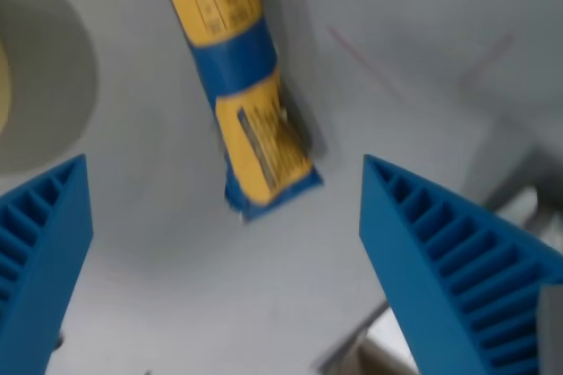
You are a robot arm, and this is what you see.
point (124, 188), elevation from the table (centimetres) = 0.0
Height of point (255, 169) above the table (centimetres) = 3.1
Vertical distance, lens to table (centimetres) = 28.3
